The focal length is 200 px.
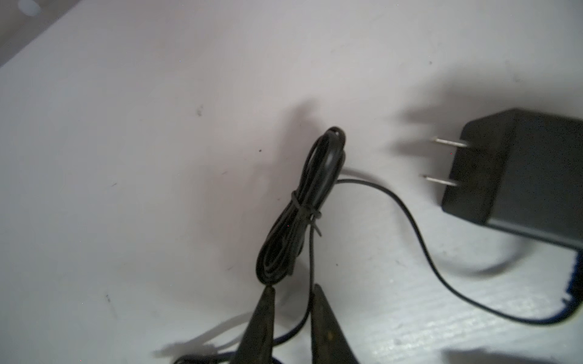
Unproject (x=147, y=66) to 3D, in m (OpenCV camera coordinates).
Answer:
(-0.073, -0.053, 0.105)

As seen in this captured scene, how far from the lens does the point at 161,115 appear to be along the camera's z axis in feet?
0.344

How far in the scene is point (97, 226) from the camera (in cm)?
11.6

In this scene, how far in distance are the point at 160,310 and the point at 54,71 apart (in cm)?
13.9

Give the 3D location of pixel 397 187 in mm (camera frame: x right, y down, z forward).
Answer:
(45, 4, 87)

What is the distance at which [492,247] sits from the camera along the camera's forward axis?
82 millimetres

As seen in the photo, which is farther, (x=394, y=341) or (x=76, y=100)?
(x=76, y=100)

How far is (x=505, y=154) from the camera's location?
63 millimetres

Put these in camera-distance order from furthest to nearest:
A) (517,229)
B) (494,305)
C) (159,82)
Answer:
(159,82), (494,305), (517,229)

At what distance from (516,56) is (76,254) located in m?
0.231

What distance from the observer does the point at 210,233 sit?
0.104m

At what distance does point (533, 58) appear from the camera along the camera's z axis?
0.250 feet

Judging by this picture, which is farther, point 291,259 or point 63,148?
point 63,148

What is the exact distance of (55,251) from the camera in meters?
0.122

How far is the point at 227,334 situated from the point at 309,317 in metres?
0.044

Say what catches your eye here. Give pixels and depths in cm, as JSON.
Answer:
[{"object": "adapter", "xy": [520, 176], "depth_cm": 6.1}]

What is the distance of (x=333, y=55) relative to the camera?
8.8 centimetres

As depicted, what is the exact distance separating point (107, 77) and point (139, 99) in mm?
23
